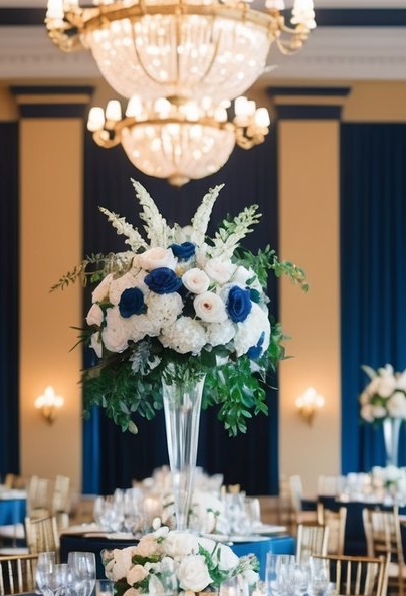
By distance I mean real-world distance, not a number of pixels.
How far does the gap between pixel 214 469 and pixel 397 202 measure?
3763mm

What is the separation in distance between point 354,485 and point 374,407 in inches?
41.1

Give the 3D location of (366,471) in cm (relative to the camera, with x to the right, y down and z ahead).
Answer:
(186, 198, 1407)

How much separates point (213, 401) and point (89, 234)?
353 inches

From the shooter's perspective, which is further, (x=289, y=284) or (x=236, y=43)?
(x=289, y=284)

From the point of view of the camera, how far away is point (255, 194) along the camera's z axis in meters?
14.5

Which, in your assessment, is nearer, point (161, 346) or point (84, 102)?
point (161, 346)

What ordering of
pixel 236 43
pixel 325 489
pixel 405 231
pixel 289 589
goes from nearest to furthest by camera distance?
1. pixel 289 589
2. pixel 236 43
3. pixel 325 489
4. pixel 405 231

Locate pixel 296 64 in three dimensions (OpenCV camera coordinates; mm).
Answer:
(1069, -2650, 14347)

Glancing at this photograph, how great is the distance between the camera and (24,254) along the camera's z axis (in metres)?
14.2

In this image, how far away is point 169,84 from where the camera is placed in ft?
26.2

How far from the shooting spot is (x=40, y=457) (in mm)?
13972

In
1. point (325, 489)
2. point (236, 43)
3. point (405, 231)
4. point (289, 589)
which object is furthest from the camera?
point (405, 231)

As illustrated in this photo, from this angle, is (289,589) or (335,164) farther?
(335,164)

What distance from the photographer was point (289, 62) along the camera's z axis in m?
14.3

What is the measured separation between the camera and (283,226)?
1433 centimetres

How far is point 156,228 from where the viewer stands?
5.45m

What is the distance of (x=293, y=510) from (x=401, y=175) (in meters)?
4.17

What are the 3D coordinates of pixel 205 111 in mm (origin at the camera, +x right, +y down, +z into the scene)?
(18, -1387, 9331)

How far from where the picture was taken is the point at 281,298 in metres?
14.2

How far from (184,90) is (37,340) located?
6445 millimetres

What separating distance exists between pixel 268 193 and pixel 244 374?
9.26 m

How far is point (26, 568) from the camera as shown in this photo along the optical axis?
6.34 meters
